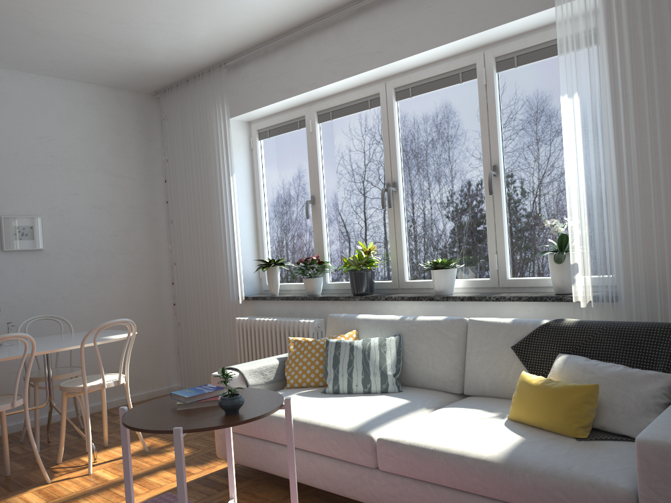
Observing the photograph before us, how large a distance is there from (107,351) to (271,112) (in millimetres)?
2570

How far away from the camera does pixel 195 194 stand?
5189mm

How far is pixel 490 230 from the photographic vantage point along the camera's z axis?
11.8 feet

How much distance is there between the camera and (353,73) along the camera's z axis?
3979mm

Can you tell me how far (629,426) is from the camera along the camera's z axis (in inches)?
86.8

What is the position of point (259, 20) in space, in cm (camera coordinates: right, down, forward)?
(-53, -169, 407)

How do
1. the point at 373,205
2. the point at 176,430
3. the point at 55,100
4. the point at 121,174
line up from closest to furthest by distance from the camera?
the point at 176,430 → the point at 373,205 → the point at 55,100 → the point at 121,174

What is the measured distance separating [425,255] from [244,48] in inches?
86.8

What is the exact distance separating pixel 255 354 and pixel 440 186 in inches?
75.5

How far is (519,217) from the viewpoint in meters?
3.49

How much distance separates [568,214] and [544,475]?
1.45 m

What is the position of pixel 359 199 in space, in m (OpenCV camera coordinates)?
(0.18, -0.46, 4.33)

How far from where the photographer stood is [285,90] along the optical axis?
14.6 ft

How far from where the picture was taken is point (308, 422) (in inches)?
112

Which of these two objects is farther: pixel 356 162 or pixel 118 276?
pixel 118 276

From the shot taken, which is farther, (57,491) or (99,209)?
(99,209)

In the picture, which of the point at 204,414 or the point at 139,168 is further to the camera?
the point at 139,168

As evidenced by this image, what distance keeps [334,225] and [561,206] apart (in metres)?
1.77

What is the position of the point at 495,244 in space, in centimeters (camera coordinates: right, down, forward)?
(98, -10, 357)

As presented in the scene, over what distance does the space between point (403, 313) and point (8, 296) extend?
316 cm

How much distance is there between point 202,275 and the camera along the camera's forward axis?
17.1 ft

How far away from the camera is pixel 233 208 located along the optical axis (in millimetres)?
4817

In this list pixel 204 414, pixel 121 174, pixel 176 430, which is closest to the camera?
pixel 176 430
